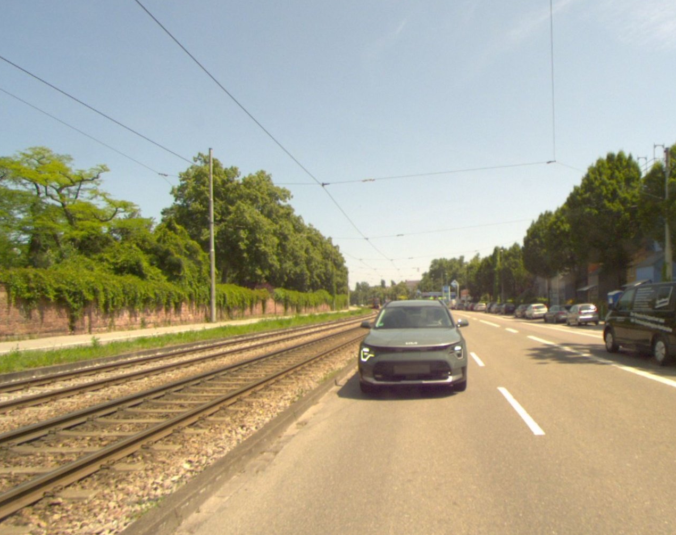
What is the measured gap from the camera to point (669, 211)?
25280 mm

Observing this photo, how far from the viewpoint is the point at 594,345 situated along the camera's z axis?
15.3m

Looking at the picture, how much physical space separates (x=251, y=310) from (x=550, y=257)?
97.3 ft

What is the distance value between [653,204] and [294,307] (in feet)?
135

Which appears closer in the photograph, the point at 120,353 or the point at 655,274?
the point at 120,353

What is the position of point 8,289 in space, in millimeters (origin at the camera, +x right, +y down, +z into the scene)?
(-10781, 869, 18919)

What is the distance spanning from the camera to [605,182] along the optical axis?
115 feet

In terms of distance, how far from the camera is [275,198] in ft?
209

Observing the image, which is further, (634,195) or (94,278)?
(634,195)

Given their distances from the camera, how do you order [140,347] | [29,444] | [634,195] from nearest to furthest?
[29,444], [140,347], [634,195]

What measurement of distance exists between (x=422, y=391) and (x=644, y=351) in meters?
6.14

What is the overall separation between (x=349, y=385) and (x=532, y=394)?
369 cm

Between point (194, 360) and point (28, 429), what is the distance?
8.12m

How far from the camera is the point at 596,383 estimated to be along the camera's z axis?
325 inches

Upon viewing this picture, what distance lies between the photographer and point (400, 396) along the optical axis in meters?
8.32

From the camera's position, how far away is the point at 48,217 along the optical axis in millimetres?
42448

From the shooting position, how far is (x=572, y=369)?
400 inches

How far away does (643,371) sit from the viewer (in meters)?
9.28

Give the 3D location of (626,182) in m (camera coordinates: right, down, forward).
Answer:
(22.76, -6.77, 35.05)

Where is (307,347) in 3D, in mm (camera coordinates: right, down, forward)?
(-934, 3016, 18419)

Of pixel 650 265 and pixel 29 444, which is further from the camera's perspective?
pixel 650 265

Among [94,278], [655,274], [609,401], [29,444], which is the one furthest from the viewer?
[655,274]

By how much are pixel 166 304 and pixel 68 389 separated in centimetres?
1860
